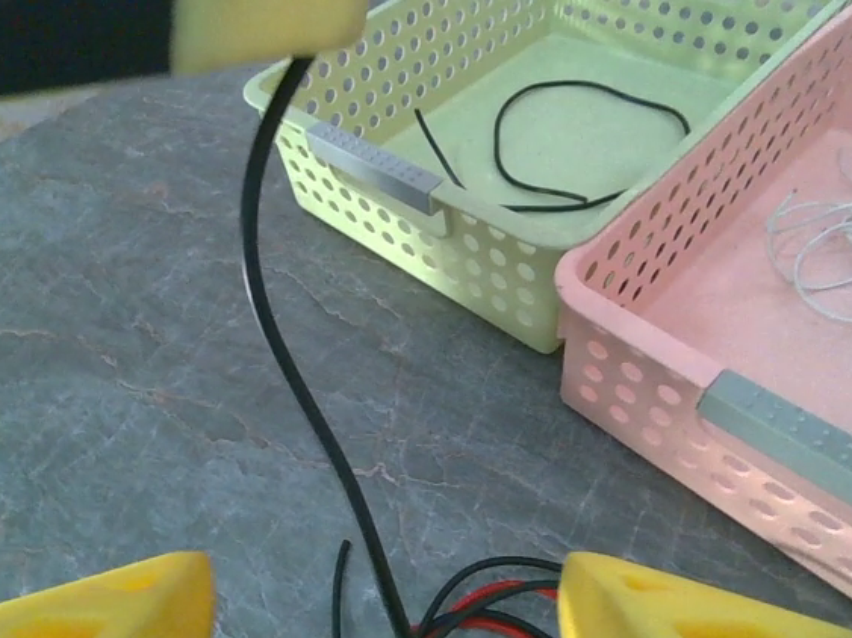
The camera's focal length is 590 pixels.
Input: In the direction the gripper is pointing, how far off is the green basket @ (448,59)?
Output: 385 millimeters
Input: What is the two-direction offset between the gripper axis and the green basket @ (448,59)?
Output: right: 43 millimeters, up: 80 millimeters
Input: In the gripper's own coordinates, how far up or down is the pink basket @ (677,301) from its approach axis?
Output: down: 30 millimeters
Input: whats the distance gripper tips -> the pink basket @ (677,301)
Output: 254 millimeters
